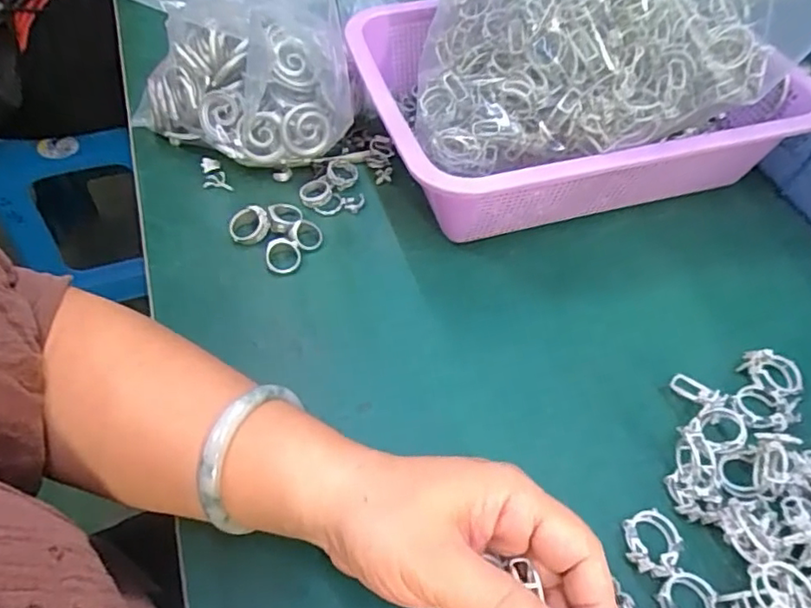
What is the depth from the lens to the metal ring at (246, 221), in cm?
41.4
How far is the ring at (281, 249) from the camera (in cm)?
40.4
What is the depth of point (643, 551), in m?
0.283
